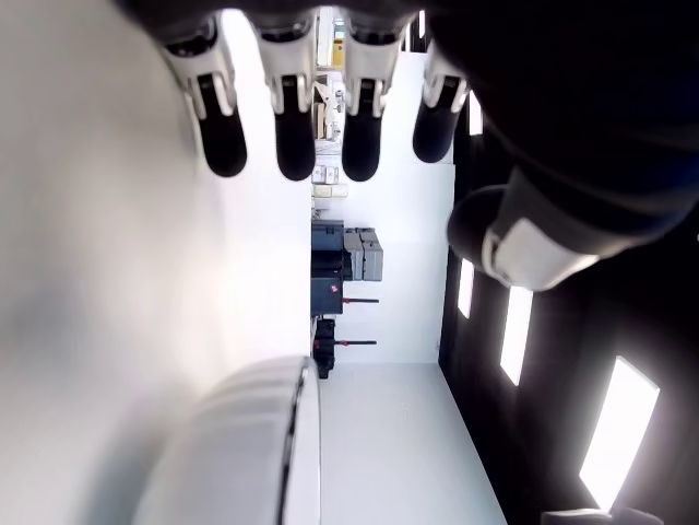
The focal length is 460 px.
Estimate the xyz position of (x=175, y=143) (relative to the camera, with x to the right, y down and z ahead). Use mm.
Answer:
(-38, -28, 92)

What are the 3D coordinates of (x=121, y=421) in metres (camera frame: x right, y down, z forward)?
(-0.041, 0.027, 0.071)

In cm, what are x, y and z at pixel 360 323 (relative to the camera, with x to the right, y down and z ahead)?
(9.2, 36.9, 324.4)

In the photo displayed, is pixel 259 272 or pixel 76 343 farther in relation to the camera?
pixel 259 272

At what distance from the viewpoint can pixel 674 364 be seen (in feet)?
3.887

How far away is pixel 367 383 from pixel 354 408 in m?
0.242

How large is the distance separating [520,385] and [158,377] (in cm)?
229.1

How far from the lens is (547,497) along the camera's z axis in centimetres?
168.6

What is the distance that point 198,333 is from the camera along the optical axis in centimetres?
12.5

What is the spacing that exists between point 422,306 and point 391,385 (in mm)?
620

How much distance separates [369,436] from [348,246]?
1.200 m

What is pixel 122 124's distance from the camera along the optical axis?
0.064 m

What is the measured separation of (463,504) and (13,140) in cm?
240.2

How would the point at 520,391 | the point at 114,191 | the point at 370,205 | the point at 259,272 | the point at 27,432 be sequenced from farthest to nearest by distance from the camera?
the point at 370,205, the point at 520,391, the point at 259,272, the point at 114,191, the point at 27,432

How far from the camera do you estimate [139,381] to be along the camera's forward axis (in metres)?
0.081

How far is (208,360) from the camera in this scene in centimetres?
13.8

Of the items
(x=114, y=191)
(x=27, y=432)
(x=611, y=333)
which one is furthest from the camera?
(x=611, y=333)

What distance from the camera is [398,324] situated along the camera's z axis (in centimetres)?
324.2

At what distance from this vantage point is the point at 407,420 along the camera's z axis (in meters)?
2.620

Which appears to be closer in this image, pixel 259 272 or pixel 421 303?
pixel 259 272

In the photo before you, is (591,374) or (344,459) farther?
(344,459)

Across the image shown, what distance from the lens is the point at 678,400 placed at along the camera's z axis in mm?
1121

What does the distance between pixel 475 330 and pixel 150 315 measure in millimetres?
2657
